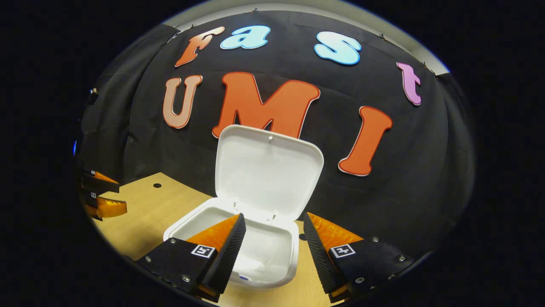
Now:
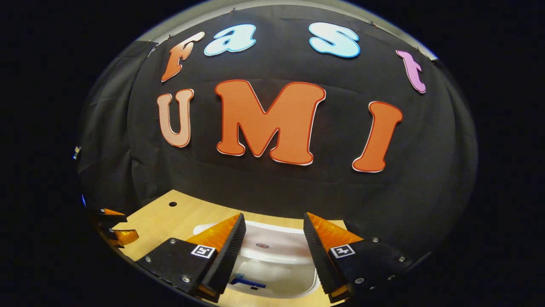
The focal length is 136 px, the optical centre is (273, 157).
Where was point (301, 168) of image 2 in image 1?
hidden
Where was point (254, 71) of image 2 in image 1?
[260, 67]
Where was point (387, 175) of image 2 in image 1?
[372, 179]
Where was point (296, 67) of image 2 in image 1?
[299, 68]
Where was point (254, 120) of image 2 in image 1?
[252, 109]
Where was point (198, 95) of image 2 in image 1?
[205, 81]
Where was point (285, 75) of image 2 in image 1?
[287, 73]
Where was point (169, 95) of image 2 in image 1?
[179, 79]
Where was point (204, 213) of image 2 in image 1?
[186, 198]
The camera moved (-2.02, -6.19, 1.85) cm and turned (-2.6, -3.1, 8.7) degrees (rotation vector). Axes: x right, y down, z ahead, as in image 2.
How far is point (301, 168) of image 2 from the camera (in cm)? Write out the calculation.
In image 1: hidden, so can't triangulate
Estimated depth ≈ 49.6 cm
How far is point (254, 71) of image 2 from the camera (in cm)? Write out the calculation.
In image 1: (260, 67)
Lens distortion: too large to triangulate
Estimated depth ≈ 38.0 cm
